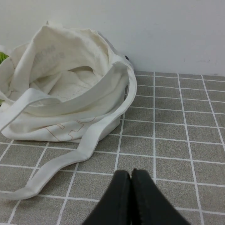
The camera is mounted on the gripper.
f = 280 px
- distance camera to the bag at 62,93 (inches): 18.5
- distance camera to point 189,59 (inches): 22.3
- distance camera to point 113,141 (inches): 15.0
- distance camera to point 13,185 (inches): 12.2
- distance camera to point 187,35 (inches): 21.1
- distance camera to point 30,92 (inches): 11.8
